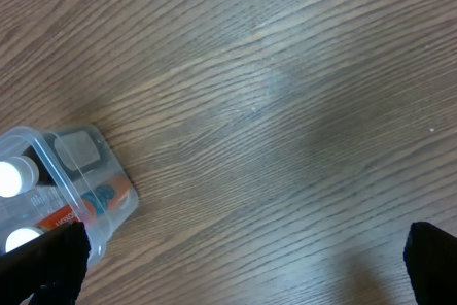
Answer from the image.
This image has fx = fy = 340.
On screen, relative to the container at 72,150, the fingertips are lower.
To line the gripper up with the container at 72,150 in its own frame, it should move 6.4 inches to the left and 3.5 inches down.
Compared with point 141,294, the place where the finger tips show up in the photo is higher.
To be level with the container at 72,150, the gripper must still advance 7.9 inches.
